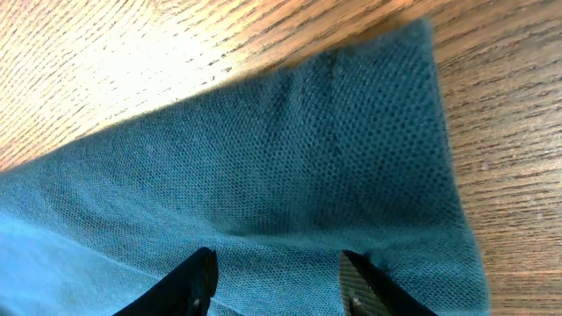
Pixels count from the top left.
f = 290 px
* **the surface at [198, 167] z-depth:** 98 mm
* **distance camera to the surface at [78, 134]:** 126 mm
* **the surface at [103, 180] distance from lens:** 120 mm
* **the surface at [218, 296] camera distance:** 131 mm
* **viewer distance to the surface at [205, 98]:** 93 mm
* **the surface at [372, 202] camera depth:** 80 mm
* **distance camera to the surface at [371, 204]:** 81 mm
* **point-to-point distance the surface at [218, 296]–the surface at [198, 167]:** 69 mm
